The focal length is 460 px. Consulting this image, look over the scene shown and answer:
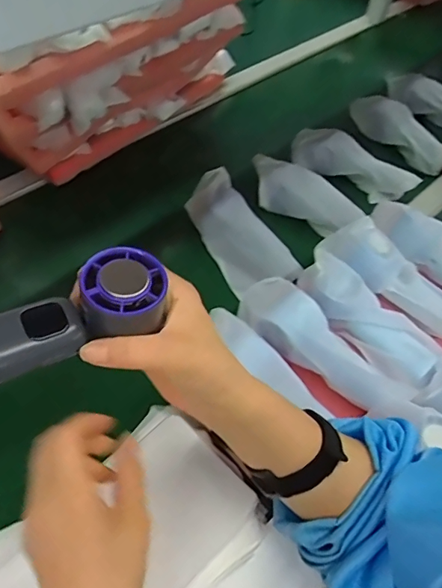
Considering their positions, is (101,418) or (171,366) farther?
(101,418)

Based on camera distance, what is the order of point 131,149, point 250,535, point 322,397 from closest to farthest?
point 250,535
point 322,397
point 131,149

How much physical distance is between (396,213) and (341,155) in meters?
0.18

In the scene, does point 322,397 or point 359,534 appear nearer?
point 359,534

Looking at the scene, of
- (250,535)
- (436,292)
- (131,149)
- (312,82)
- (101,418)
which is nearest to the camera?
(101,418)

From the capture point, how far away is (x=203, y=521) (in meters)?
0.42

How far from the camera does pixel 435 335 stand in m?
0.54

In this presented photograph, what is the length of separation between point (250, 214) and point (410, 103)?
51.4cm

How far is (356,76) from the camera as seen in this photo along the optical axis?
129.8cm

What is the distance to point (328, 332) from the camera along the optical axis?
48.5 centimetres

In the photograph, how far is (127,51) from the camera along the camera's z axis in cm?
58.4

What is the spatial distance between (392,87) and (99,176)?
0.63 metres

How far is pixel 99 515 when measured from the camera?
27.3cm

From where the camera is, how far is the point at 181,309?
0.30m

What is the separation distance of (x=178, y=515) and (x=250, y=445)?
138 mm

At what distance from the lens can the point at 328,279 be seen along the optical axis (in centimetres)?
52.4

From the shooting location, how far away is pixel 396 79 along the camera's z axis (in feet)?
2.89

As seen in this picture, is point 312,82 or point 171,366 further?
point 312,82

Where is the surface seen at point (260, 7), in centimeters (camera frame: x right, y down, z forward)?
(8.6, -63.0, 100.1)

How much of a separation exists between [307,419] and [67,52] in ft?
1.64

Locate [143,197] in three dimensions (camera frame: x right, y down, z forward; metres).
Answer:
(-0.179, -0.223, 1.043)

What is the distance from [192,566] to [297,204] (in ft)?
1.54

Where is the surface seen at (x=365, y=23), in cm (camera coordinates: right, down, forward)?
(35.9, -67.6, 114.8)
